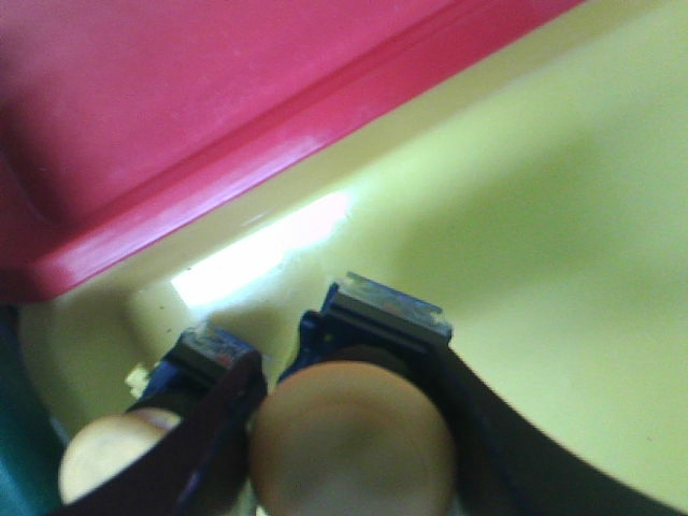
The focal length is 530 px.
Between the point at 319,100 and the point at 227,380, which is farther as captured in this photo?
the point at 319,100

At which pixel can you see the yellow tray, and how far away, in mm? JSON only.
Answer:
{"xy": [538, 194], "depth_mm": 194}

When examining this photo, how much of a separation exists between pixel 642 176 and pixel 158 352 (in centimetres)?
19.6

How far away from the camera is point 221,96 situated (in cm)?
19.8

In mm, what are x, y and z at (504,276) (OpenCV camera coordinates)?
(62, 12, 199)

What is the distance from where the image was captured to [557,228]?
19.5 centimetres

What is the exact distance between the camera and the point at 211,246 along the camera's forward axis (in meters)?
0.207

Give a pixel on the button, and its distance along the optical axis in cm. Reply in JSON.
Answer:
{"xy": [349, 435], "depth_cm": 8.4}

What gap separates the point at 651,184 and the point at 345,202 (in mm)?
109

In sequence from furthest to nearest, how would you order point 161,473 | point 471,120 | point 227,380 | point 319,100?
point 471,120
point 319,100
point 227,380
point 161,473

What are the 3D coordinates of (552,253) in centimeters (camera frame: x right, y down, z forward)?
(7.8, 0.3, 19.6)

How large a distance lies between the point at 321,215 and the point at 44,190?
0.110 meters

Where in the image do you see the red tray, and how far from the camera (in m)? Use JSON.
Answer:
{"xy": [162, 97], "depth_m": 0.200}

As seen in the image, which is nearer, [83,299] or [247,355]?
[247,355]

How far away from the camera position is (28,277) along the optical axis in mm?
184

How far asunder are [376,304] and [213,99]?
114 mm

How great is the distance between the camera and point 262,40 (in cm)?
19.3

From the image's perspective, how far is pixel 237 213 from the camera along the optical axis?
0.637ft

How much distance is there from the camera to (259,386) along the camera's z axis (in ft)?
0.326

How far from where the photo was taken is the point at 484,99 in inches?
7.45
